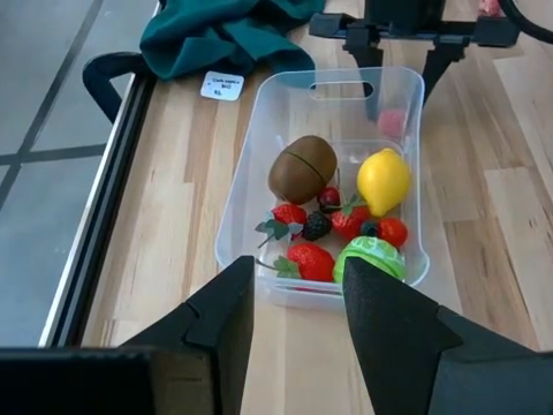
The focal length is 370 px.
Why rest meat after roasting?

Resting lets the juices settle back through the meat, so fewer run out when it's carved.

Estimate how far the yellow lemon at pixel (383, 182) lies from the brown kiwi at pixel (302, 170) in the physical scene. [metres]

Best guess: 0.067 m.

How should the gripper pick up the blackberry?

Close the fingers slowly around its sides with light force, so it isn't squashed or knocked into the fruit beside it.

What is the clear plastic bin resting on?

The wooden tabletop.

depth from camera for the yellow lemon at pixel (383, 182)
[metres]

Its depth is about 0.297 m.

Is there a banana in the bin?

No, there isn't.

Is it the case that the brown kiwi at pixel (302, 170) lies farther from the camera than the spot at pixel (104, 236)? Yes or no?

no

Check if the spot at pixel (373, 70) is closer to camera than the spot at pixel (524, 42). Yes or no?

yes

